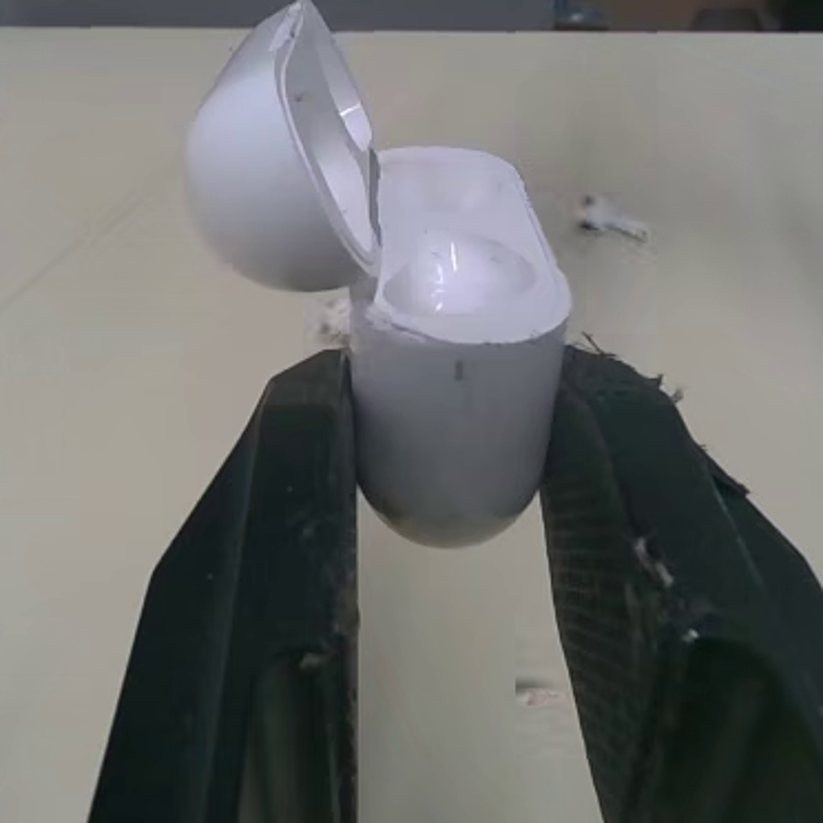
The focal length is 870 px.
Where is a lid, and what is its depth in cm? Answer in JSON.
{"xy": [282, 171], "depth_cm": 7.7}
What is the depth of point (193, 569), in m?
0.065
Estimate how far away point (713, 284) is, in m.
0.318
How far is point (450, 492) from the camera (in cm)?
8.3
